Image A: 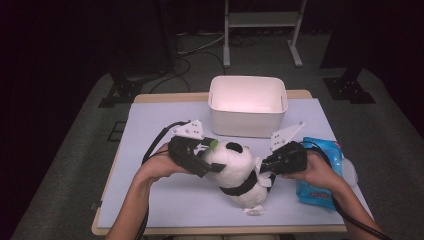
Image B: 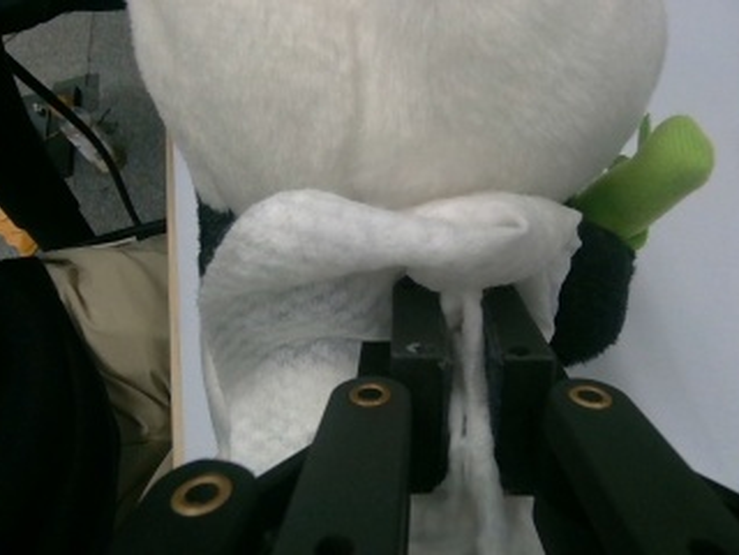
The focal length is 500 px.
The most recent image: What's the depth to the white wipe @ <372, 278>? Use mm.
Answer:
about 94 millimetres
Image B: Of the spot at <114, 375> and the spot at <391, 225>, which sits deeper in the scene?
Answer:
the spot at <114, 375>
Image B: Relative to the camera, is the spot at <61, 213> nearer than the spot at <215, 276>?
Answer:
no
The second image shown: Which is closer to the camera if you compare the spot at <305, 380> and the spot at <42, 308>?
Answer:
the spot at <305, 380>
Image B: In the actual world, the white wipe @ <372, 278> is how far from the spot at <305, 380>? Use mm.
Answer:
about 25 millimetres
